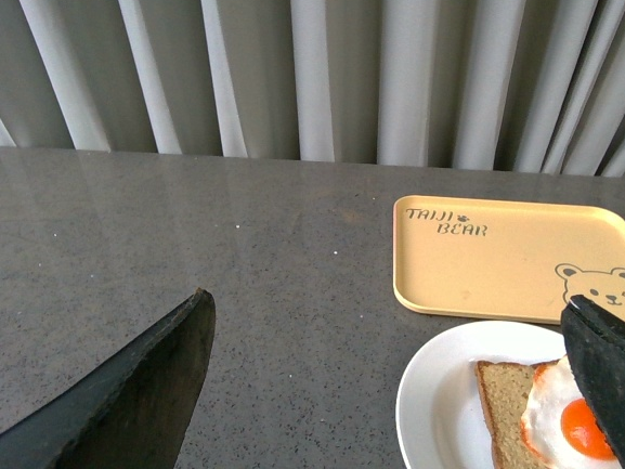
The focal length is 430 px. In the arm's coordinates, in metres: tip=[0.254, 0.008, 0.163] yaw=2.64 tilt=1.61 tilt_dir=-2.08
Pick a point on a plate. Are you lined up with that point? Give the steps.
Plate: pixel (441, 428)
Spot straight below the gripper: below the picture
Gap right in the picture ≈ 0.072 m
Gap up in the picture ≈ 0.134 m
Picture right, in the arm's axes = (cos(yaw), sin(yaw)) = (cos(2.64), sin(2.64)) = (-0.877, 0.481)
Picture up, in the arm's axes = (-sin(yaw), cos(yaw)) = (-0.481, -0.877)
Move = gap right · picture right + gap up · picture up = 0.072 · (-0.877, 0.481) + 0.134 · (-0.481, -0.877) = (-0.128, -0.083) m
New position = tip + move = (0.254, 0.008) + (-0.128, -0.083) = (0.126, -0.075) m
Length of the move = √((-0.128)² + (-0.083)²) = 0.153 m
Lined up (within 0.02 m)? 0.153 ≥ 0.02, so no
